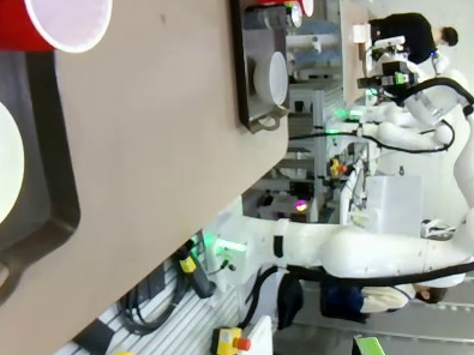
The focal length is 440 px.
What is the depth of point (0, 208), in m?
0.34
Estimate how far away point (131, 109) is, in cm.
64.1
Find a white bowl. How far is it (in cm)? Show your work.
Location: (270, 74)
Endpoints: (270, 56), (270, 103)
Apparent span = 103 - 56 = 47 px
Physical span ~ 11.8 cm
Distance from the camera = focal length * physical span / apparent span = 440 * 11.8 / 47 = 110.5 cm
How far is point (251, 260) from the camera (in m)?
1.29
